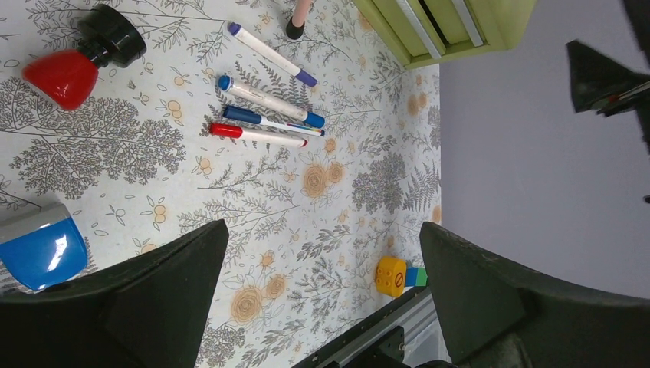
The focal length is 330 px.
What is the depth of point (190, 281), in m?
0.110
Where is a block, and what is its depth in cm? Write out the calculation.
Pixel: (391, 267)
Opposite edges: (388, 295), (392, 256)
Apparent span = sqrt((392 - 388)^2 + (295 - 256)^2) = 39 px
True span: about 6.1 cm
Depth = focal length * true span / apparent span = 330 * 6.1 / 39 = 51.6 cm
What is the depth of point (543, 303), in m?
0.065
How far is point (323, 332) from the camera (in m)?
0.464
